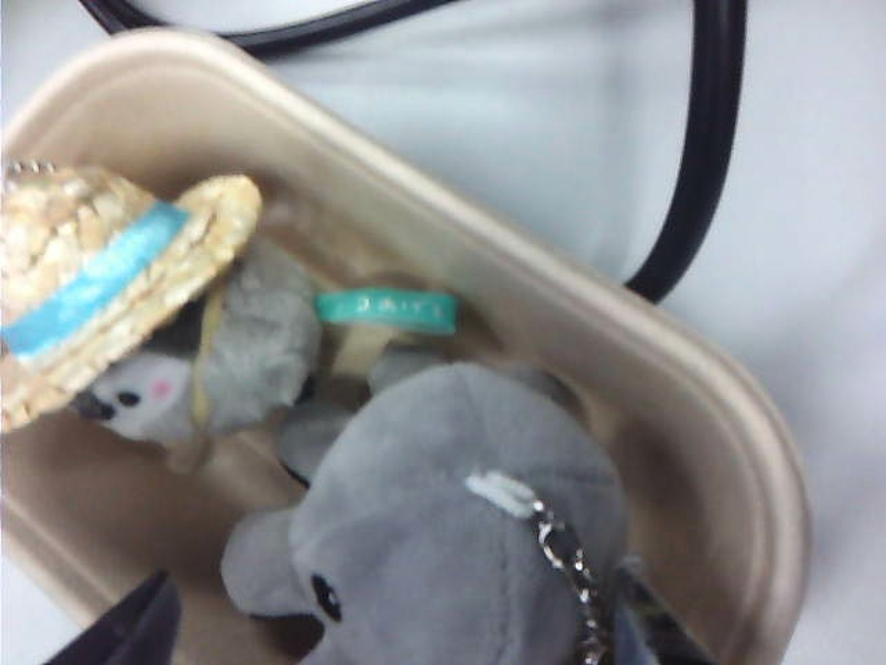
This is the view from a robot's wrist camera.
Q1. Someone who gets it right says the straw-hatted plush is on which side of the gripper in the camera view, right or left?
A1. left

Q2. With the photo rotated by two full turns, is the straw-hatted plush to the left or right of the light-grey fluffy octopus?
A2. left

